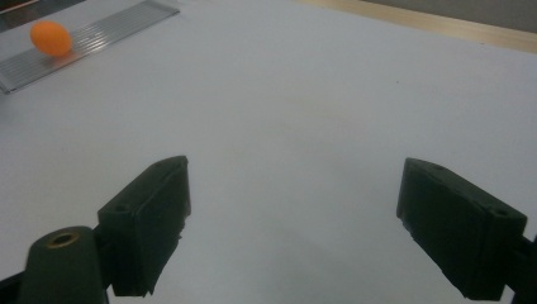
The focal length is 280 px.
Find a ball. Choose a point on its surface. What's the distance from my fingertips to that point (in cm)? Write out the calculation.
Where the fingertips would meet: pixel (289, 168), depth ≈ 11.2 cm
Ball: pixel (51, 38), depth ≈ 33.1 cm
Forward = object depth − fingertip depth = 33.1 − 11.2 = 21.9 cm
Right of the fingertips ≈ -27.1 cm
Down from the fingertips ≈ -14.4 cm
Total distance = √(forward² + right² + down²) = √(21.9² + (-27.1)² + (-14.4)²) = 37.7 cm
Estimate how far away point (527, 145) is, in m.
0.21
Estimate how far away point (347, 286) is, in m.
0.15
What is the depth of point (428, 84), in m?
0.26
